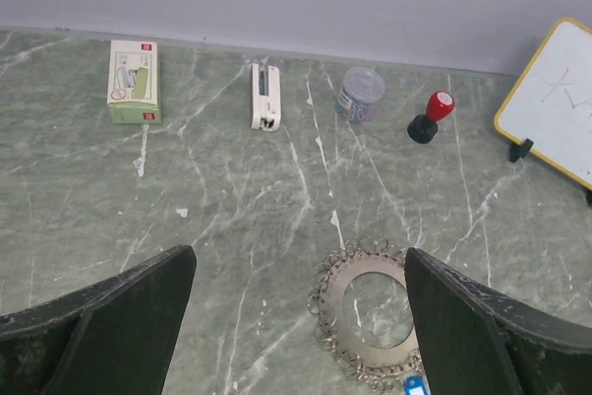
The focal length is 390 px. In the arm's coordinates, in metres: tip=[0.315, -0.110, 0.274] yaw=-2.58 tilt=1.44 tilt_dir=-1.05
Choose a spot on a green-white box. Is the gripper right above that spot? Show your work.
Green-white box: pixel (134, 62)
Spot straight below the gripper: (242, 371)
Error right in the image ≈ -0.173 m
Error up in the image ≈ 0.336 m
Image right, in the arm's axes = (cos(yaw), sin(yaw)) = (cos(-2.58), sin(-2.58)) = (-0.846, -0.533)
Image up, in the arm's axes = (-sin(yaw), cos(yaw)) = (0.533, -0.846)
Move = error right * image right + error up * image up = -0.173 * (-0.846, -0.533) + 0.336 * (0.533, -0.846) = (0.325, -0.192) m
New position = tip + move = (0.315, -0.110) + (0.325, -0.192) = (0.640, -0.302) m
Length of the move = sqrt(0.325^2 + (-0.192)^2) = 0.377 m
Lined up (within 0.02 m)? 0.377 >= 0.02, so no
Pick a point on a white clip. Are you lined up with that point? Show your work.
White clip: pixel (266, 78)
Spot straight below the gripper: (242, 371)
Error right in the image ≈ -0.011 m (as if seen from straight overhead; perspective puts the point's pixel right of the landing spot)
Error up in the image ≈ 0.367 m
Image right, in the arm's axes = (cos(yaw), sin(yaw)) = (cos(-2.58), sin(-2.58)) = (-0.846, -0.533)
Image up, in the arm's axes = (-sin(yaw), cos(yaw)) = (0.533, -0.846)
Move = error right * image right + error up * image up = -0.011 * (-0.846, -0.533) + 0.367 * (0.533, -0.846) = (0.205, -0.305) m
New position = tip + move = (0.315, -0.110) + (0.205, -0.305) = (0.520, -0.415) m
Length of the move = sqrt(0.205^2 + (-0.305)^2) = 0.367 m
Lined up (within 0.02 m)? 0.367 >= 0.02, so no
